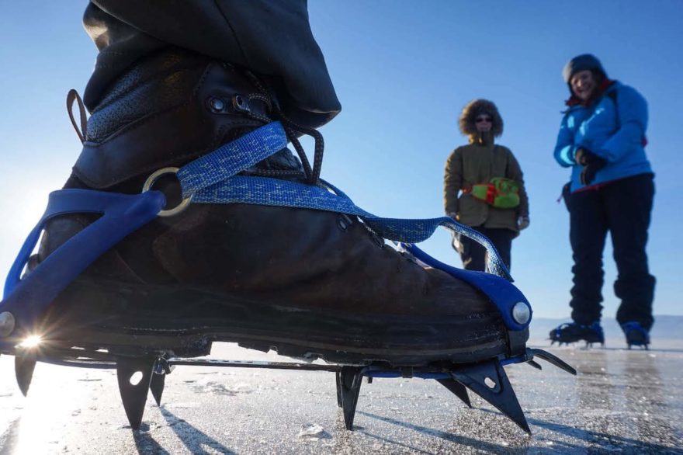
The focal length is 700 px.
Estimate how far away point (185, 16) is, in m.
0.465
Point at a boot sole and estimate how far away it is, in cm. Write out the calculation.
Location: (258, 325)
Edge pixels: (49, 314), (507, 349)
Size in pixels = sqrt((507 - 49)^2 + (349 - 314)^2) = 459 px
Actual size ≈ 30.1 cm
Depth = focal length * actual size / size in pixels = 700 * 30.1 / 459 = 45.9 cm
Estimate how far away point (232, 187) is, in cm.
45.7
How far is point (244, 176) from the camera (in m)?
0.462
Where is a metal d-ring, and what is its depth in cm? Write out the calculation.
Location: (156, 178)
Edge pixels: (154, 171), (178, 213)
Size in pixels = sqrt((178 - 154)^2 + (213 - 171)^2) = 48 px
Actual size ≈ 3.1 cm
Depth = focal length * actual size / size in pixels = 700 * 3.1 / 48 = 45.2 cm
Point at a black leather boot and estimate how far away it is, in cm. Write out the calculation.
Location: (244, 248)
Edge pixels: (77, 163), (500, 353)
Size in pixels = sqrt((500 - 77)^2 + (353 - 163)^2) = 464 px
Actual size ≈ 30.5 cm
Depth = focal length * actual size / size in pixels = 700 * 30.5 / 464 = 46.0 cm
